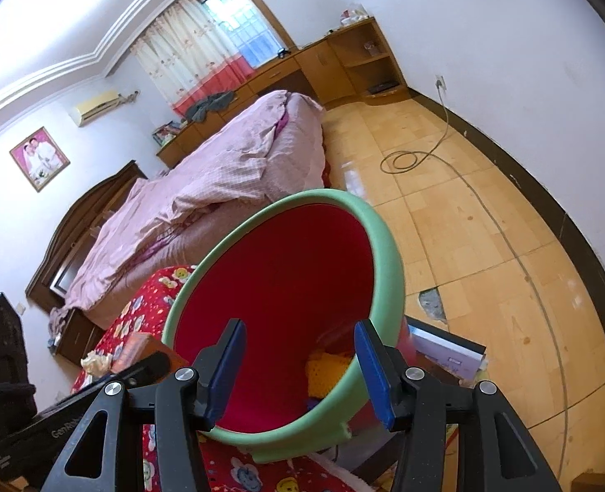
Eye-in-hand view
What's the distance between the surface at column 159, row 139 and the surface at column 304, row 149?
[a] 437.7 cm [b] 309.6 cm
b
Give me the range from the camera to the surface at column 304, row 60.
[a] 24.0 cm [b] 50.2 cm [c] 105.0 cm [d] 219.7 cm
d
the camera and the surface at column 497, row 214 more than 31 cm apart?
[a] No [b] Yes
b
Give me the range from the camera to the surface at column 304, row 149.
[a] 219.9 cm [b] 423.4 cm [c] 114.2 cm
c
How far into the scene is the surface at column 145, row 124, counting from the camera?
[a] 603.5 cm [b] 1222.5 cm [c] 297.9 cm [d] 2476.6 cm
c
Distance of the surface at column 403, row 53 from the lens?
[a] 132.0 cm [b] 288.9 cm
a
